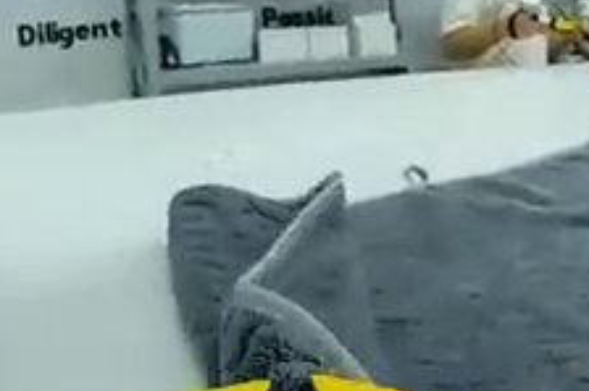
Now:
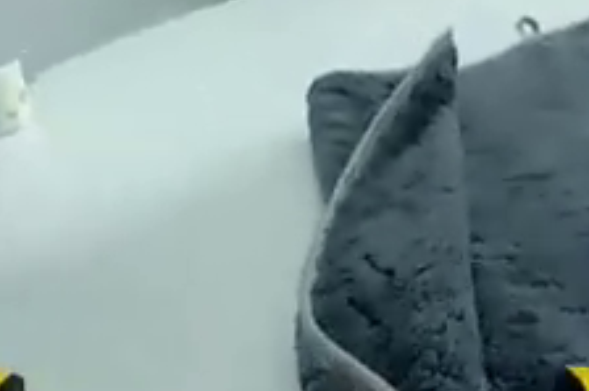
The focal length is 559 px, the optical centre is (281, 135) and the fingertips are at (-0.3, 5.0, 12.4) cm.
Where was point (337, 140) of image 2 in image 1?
[196, 252]
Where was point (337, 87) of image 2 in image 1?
[204, 200]
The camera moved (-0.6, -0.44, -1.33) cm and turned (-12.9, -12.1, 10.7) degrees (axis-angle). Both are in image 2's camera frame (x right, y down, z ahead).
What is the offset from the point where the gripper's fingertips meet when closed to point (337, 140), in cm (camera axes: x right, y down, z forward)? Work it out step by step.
Same point in image 1: (196, 252)
Lens distortion: too large to triangulate
Depth ≈ 32.4 cm
Right of the camera = (x - centre x) * depth / focal length = (337 - 281) * 32.4 / 559 = 3.2 cm
Down from the camera = (y - centre y) * depth / focal length = (140 - 135) * 32.4 / 559 = 0.3 cm
From the fingertips = (right, down, depth) - fingertips = (3.2, 0.3, 32.4) - (-0.3, 5.0, 12.4) = (3.5, -4.7, 20.0) cm
Would the fingertips close on that exact spot? no
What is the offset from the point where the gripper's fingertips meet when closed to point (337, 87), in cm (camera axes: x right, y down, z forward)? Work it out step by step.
Same point in image 1: (204, 200)
Lens distortion: too large to triangulate
Depth ≈ 35.4 cm
Right of the camera = (x - centre x) * depth / focal length = (337 - 281) * 35.4 / 559 = 3.5 cm
Down from the camera = (y - centre y) * depth / focal length = (87 - 135) * 35.4 / 559 = -3.0 cm
From the fingertips = (right, down, depth) - fingertips = (3.5, -3.0, 35.4) - (-0.3, 5.0, 12.4) = (3.8, -8.0, 23.0) cm
Would the fingertips close on that exact spot? no
